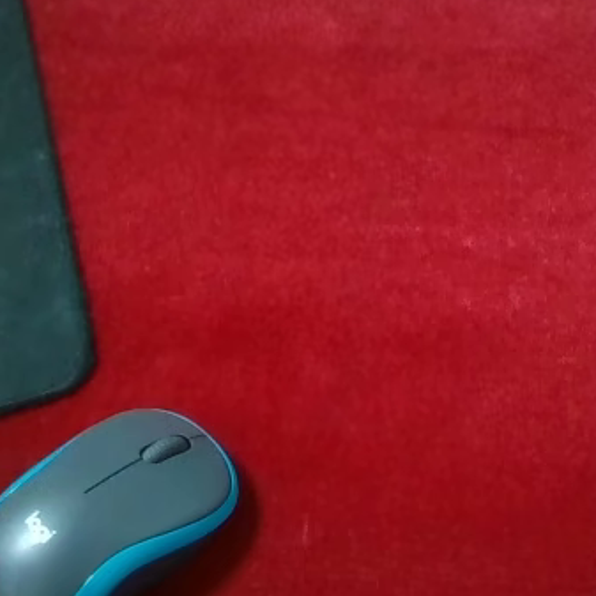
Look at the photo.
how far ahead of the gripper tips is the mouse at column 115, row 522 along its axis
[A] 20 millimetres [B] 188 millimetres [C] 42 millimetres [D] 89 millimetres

B

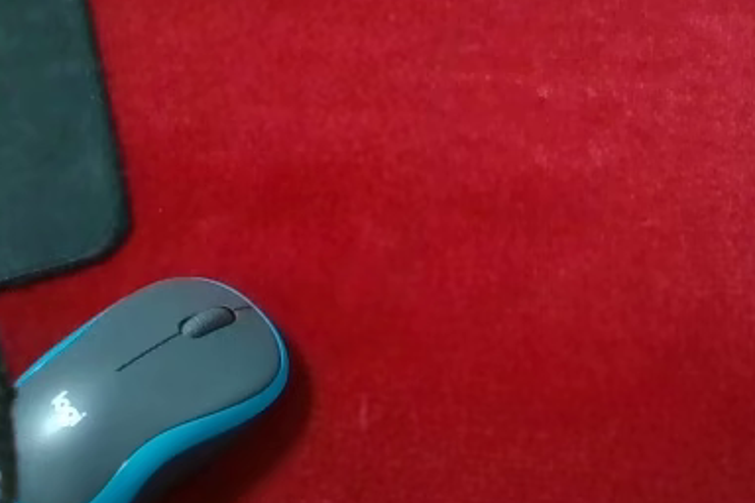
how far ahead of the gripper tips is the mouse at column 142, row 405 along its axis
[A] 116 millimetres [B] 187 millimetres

B

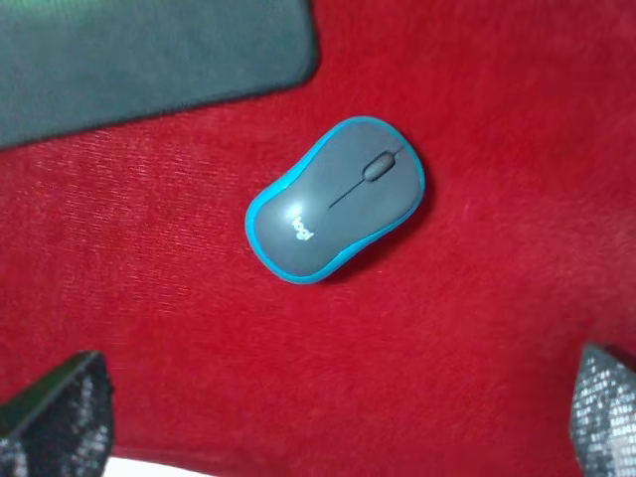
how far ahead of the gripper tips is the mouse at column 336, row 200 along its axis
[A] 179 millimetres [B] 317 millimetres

A

